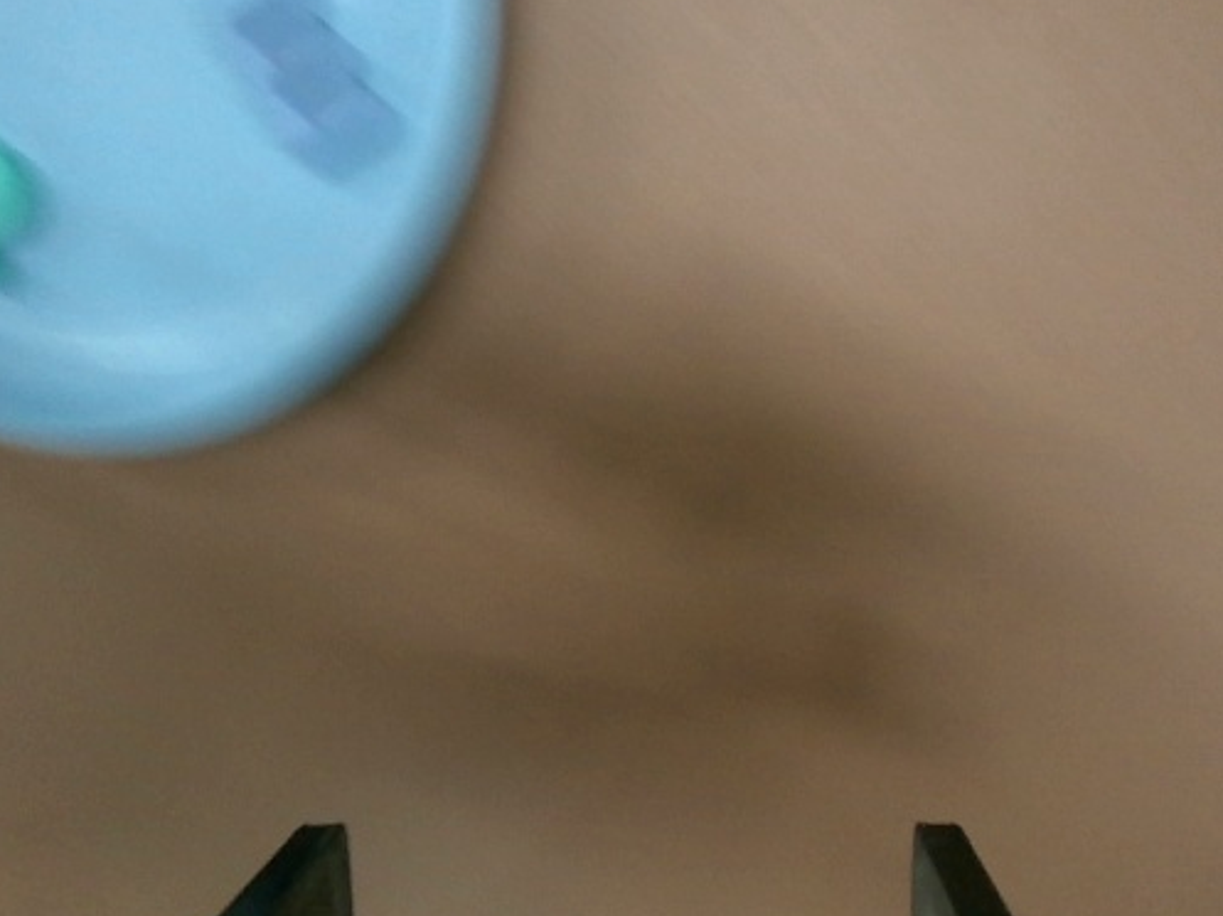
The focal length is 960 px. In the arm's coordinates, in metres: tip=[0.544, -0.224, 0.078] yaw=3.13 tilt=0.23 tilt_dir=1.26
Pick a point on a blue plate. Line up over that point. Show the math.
Blue plate: pixel (235, 80)
Where the gripper would land: (676, 624)
Offset right in the image ≈ -0.094 m
Offset up in the image ≈ 0.132 m
Image right, in the arm's axes = (cos(yaw), sin(yaw)) = (cos(3.13), sin(3.13)) = (-1.000, 0.012)
Image up, in the arm's axes = (-sin(yaw), cos(yaw)) = (-0.012, -1.000)
Move = offset right × image right + offset up × image up = -0.094 × (-1.000, 0.012) + 0.132 × (-0.012, -1.000) = (0.092, -0.133) m
New position = tip + move = (0.544, -0.224) + (0.092, -0.133) = (0.636, -0.357) m
Length of the move = √(0.092² + (-0.133)²) = 0.162 m
Lined up to begin with (within 0.02 m)? 0.162 ≥ 0.02, so no
